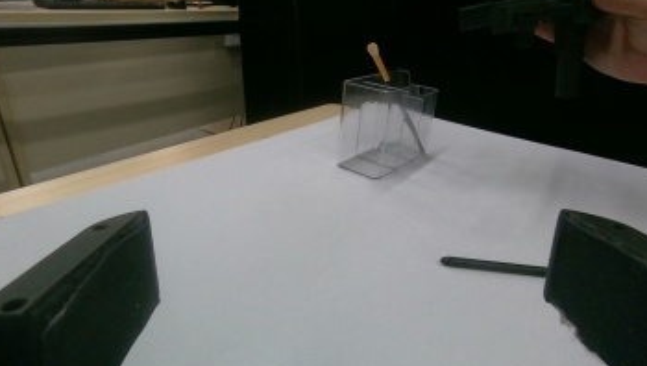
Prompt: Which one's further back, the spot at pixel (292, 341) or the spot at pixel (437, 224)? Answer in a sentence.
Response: As for the spot at pixel (292, 341) and the spot at pixel (437, 224), the farther away is the spot at pixel (437, 224).

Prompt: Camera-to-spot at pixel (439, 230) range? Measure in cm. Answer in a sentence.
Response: The estimated depth of the spot at pixel (439, 230) from the camera is 36.9 centimeters.

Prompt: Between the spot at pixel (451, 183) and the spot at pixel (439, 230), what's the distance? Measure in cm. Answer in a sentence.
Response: distance from the spot at pixel (451, 183) to the spot at pixel (439, 230) is roughly 11.0 centimeters

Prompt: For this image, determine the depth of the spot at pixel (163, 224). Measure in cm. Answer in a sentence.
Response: Relative to the camera, the spot at pixel (163, 224) sits at a depth of 34.4 centimeters.

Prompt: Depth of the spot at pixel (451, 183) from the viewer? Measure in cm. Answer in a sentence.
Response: The spot at pixel (451, 183) sits 46.2 centimeters from the camera.

